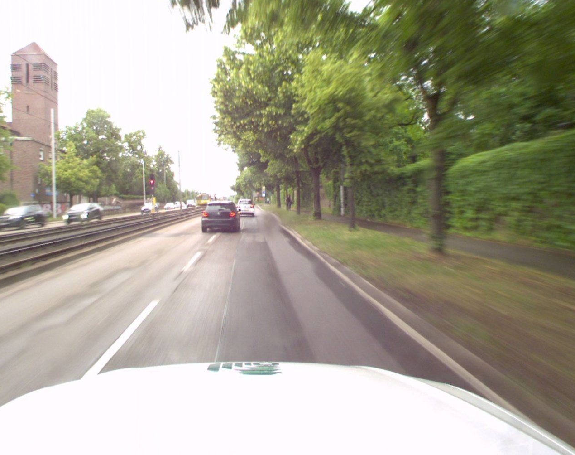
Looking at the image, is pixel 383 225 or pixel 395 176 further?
pixel 395 176

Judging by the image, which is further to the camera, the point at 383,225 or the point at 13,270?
the point at 383,225

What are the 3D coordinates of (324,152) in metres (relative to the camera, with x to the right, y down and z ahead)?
(1.75, -3.80, 22.67)

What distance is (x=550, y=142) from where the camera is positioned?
11181 millimetres

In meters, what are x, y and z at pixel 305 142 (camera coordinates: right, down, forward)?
(0.67, -3.63, 18.82)

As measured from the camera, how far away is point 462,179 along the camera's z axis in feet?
49.3

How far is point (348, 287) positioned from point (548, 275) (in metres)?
3.16

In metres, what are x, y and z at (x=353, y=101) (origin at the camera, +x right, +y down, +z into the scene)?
(2.23, -4.39, 15.60)

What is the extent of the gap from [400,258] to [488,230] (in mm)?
5961

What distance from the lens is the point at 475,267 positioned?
833cm

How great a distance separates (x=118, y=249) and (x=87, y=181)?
4396 cm

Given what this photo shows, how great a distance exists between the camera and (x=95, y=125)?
203ft

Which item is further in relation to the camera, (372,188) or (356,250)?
(372,188)

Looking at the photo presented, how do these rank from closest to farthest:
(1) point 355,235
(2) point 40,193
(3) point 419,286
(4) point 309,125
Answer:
(3) point 419,286
(1) point 355,235
(4) point 309,125
(2) point 40,193

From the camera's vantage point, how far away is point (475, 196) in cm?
1447

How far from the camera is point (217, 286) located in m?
7.51

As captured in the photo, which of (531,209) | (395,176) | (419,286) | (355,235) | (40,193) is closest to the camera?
(419,286)

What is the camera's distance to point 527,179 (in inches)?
472

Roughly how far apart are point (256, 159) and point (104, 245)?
32.3 metres

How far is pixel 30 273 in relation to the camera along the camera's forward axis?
8.54 meters

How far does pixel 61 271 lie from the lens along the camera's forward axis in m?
9.29

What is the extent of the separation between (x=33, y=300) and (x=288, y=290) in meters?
4.02

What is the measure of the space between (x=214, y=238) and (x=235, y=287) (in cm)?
907
